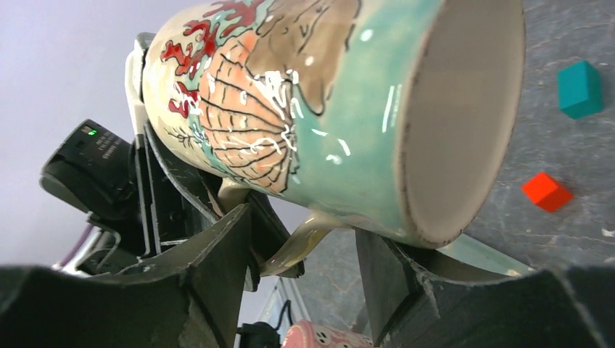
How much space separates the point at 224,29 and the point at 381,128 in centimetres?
6.7

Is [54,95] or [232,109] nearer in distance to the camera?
[232,109]

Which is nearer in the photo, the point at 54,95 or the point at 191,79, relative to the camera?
the point at 191,79

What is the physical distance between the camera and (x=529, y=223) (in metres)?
0.32

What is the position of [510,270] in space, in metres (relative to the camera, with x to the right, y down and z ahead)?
(0.205, 0.095, 0.311)

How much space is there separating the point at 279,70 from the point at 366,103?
0.03 m

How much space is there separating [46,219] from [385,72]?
0.83 m

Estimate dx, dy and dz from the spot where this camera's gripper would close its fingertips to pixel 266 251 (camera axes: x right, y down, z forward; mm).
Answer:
(-20, 24, 19)

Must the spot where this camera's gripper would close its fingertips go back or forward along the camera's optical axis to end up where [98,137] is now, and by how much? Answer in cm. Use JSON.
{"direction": "forward", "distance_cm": 9.3}

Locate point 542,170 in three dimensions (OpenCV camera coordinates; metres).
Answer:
(0.251, -0.005, 0.330)

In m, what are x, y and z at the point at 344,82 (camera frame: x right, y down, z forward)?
(0.009, -0.022, 0.073)

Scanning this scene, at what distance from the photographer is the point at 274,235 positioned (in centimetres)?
16.7

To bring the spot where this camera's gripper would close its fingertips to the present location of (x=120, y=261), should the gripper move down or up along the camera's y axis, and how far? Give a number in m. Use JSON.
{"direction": "down", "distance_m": 0.060}

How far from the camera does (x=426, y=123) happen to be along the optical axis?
71 mm

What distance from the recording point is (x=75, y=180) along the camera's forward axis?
237 mm

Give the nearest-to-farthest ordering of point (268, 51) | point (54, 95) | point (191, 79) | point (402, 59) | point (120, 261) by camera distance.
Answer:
point (402, 59), point (268, 51), point (191, 79), point (120, 261), point (54, 95)

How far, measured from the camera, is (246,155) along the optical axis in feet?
0.34

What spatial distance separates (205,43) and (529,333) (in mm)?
115

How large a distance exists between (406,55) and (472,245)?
35.8 cm

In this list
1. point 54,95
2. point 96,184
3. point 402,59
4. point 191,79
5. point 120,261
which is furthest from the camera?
point 54,95

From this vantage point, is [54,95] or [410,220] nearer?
[410,220]

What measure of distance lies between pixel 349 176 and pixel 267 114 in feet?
0.10

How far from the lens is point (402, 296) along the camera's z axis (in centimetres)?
7.9

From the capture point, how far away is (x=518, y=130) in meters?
0.38

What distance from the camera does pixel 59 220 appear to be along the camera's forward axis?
2.183 ft

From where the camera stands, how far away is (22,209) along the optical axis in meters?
0.65

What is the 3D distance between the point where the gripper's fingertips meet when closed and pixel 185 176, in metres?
0.07
